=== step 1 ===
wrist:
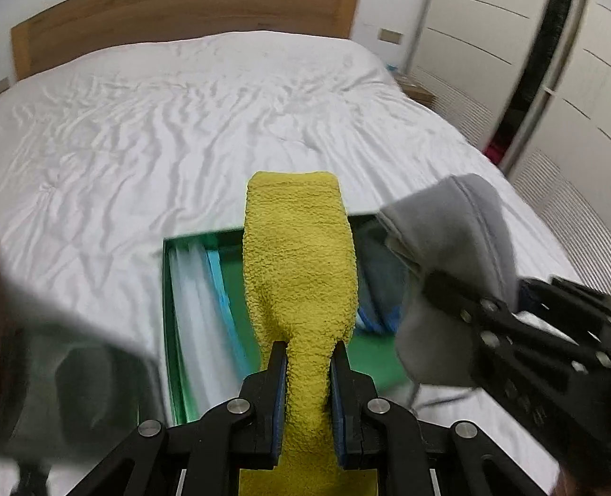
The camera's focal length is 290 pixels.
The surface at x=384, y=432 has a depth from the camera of 0.062 m.
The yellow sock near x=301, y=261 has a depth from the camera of 0.115 m.
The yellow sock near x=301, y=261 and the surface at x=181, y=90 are 0.799 m apart.
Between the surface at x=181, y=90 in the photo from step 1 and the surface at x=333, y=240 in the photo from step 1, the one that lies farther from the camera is the surface at x=181, y=90 in the photo from step 1.
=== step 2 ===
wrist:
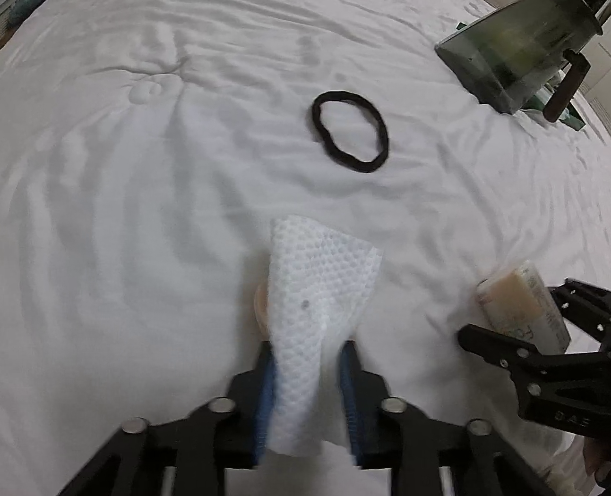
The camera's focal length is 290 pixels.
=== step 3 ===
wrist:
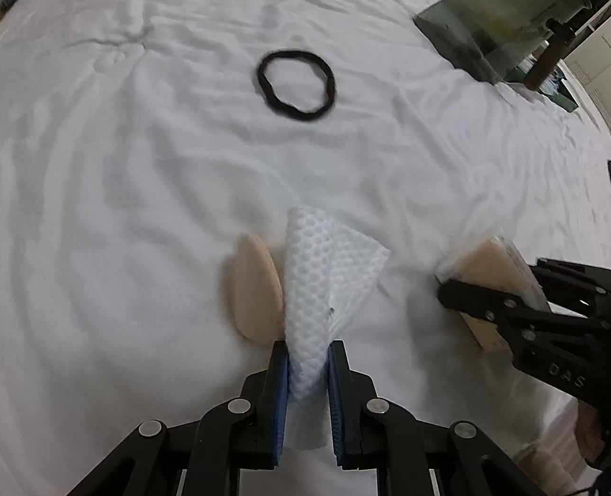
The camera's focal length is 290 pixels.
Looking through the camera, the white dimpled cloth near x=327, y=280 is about 0.113 m away.
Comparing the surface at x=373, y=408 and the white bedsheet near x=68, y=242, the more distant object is the white bedsheet near x=68, y=242.
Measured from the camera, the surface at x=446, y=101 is 0.219 m away.
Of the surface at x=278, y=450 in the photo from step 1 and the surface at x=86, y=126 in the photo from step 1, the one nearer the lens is the surface at x=278, y=450 in the photo from step 1.
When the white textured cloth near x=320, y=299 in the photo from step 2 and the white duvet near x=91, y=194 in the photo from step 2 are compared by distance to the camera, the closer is the white textured cloth.
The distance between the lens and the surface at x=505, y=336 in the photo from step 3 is 0.112 m.
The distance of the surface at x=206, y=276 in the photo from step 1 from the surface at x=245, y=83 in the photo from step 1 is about 0.671 m.
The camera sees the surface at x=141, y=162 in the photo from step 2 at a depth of 0.152 m.
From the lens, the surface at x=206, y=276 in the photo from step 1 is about 0.296 m away.
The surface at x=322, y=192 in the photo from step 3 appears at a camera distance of 0.161 m.
